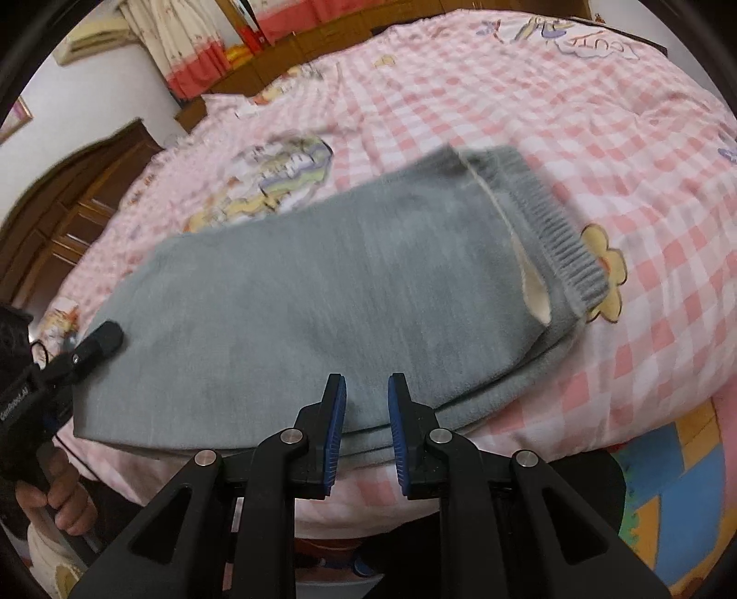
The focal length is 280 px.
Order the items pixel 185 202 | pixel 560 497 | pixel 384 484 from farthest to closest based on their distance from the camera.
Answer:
pixel 185 202
pixel 384 484
pixel 560 497

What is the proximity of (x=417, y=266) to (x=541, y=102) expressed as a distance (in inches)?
10.41

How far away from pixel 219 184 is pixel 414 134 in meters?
0.36

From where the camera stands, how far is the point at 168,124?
4.886 ft

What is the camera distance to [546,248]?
0.11 m

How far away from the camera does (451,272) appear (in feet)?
0.44

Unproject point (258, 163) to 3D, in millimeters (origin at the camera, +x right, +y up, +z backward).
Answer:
(-170, 225, -371)

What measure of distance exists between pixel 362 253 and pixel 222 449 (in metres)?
0.14

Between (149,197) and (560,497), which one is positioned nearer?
(560,497)

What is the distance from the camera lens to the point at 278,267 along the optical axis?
17.3cm

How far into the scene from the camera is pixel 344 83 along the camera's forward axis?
41.2 centimetres

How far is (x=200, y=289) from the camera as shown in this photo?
178mm

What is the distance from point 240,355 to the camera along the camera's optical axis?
0.15 meters

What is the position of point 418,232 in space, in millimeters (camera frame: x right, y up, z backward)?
(28, 43, -151)

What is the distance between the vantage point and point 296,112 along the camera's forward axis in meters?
0.41

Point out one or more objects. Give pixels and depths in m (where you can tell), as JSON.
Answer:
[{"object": "pink checked bedspread", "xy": [599, 138]}, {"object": "grey pants", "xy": [332, 286], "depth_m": 0.157}, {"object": "colourful floor mat", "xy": [682, 470]}]

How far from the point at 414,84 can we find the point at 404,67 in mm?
137

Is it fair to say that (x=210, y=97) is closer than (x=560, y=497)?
No
